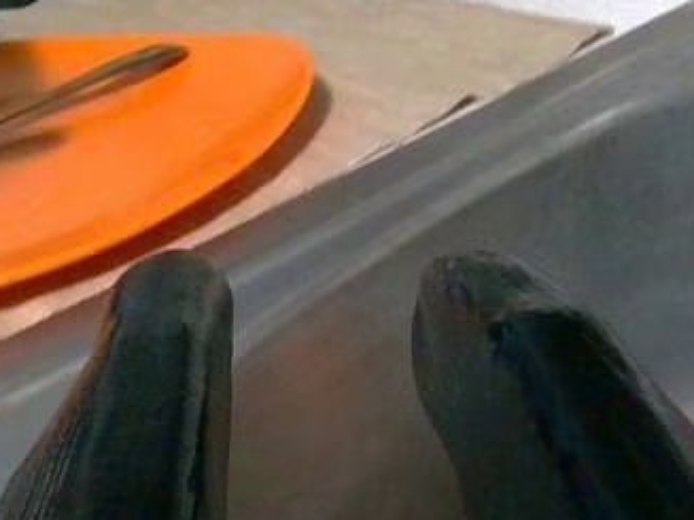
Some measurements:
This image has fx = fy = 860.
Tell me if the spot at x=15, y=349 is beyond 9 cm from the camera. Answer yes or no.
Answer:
yes
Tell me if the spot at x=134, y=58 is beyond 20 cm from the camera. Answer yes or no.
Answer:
yes
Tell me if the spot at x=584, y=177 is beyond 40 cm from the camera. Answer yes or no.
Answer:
no
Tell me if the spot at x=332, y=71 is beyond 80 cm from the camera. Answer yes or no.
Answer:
no
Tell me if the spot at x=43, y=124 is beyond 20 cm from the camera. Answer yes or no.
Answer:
yes
